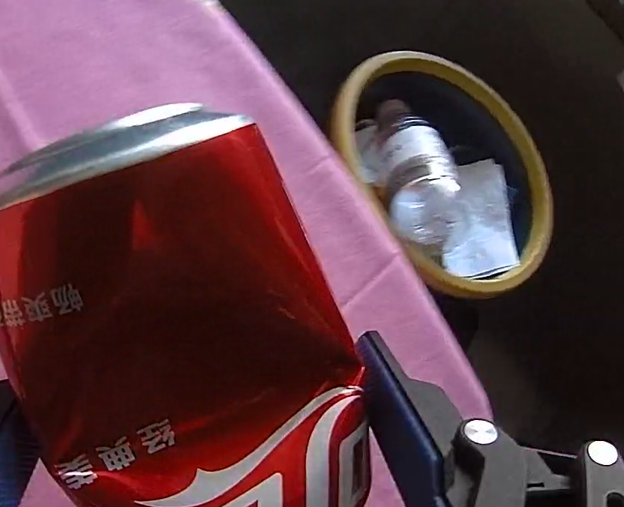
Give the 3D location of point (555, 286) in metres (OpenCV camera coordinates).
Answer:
(0.543, 0.078, 0.917)

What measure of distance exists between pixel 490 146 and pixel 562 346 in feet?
2.613

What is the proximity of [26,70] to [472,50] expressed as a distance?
64.6 centimetres

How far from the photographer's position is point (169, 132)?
8.0cm

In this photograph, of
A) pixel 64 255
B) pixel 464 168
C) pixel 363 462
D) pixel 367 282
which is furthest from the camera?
pixel 464 168

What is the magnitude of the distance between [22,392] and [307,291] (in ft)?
0.197

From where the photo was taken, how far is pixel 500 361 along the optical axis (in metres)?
1.171

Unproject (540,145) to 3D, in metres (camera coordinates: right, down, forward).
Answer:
(0.398, -0.171, 0.704)

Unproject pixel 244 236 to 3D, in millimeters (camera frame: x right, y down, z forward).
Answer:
(-12, -3, 85)

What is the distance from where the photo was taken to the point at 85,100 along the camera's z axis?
230mm

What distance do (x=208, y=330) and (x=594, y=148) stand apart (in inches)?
29.86

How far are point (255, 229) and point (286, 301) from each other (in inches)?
0.60

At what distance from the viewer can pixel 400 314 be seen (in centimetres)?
26.8

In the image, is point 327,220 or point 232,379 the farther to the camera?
point 327,220

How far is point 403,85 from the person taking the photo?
1.422 feet

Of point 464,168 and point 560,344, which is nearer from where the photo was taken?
point 464,168

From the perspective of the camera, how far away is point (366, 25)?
0.731 metres

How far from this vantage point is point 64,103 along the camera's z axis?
225 millimetres

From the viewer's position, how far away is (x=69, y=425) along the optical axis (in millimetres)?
75

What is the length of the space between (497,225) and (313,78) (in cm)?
59.3

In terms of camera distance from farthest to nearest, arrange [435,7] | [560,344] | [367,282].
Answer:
1. [560,344]
2. [435,7]
3. [367,282]

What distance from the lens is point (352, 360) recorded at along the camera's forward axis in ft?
0.322

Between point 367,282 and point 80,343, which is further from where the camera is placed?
point 367,282
